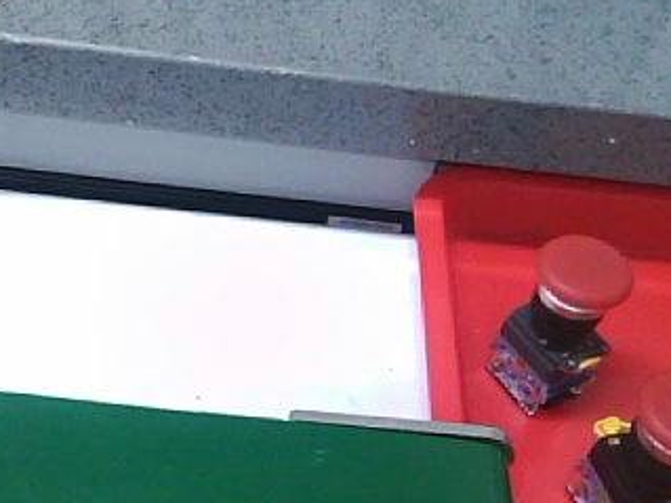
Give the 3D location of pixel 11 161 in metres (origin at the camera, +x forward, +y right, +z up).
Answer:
(0.519, -0.166, 0.047)

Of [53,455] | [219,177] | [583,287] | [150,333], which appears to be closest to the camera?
[53,455]

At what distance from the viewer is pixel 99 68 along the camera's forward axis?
18.05 inches

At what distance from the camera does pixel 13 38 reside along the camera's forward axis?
0.45 m

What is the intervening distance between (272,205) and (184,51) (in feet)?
0.34

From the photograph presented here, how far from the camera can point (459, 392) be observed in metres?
0.42

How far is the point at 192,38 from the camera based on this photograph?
0.47 m

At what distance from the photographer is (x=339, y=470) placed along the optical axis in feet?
1.13

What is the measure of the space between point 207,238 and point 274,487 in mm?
203

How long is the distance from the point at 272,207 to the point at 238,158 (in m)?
0.04

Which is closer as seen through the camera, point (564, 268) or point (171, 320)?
point (564, 268)

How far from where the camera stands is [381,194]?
527 millimetres

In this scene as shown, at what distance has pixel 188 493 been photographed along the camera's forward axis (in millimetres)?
330

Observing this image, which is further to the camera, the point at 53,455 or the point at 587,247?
the point at 587,247

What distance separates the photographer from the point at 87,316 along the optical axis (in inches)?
18.44

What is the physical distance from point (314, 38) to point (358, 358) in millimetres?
148

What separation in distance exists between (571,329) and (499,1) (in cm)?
18.3

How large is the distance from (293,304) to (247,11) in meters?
0.14

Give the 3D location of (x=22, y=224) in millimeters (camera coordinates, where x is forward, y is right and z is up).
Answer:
(504, -156, 14)

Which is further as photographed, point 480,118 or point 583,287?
point 480,118

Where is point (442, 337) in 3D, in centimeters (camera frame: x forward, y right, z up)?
(44.4, 4.6, -3.7)

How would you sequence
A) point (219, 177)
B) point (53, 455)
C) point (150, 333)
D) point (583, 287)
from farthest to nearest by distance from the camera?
point (219, 177) → point (150, 333) → point (583, 287) → point (53, 455)

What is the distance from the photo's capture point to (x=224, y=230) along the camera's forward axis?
523 millimetres
